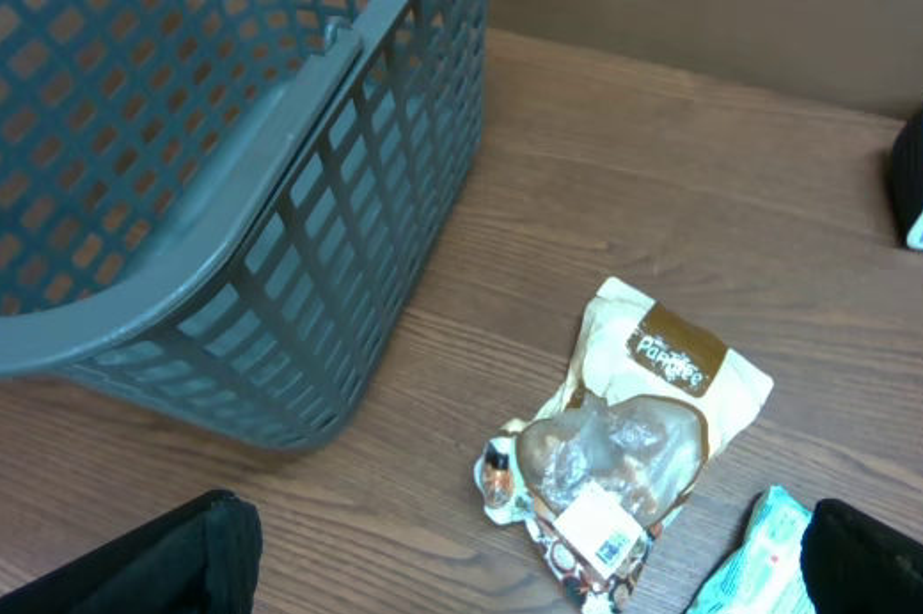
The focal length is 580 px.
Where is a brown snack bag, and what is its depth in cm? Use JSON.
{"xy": [584, 471], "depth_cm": 38.8}
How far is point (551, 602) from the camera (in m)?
0.385
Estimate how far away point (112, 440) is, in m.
0.442
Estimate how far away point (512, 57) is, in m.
0.645
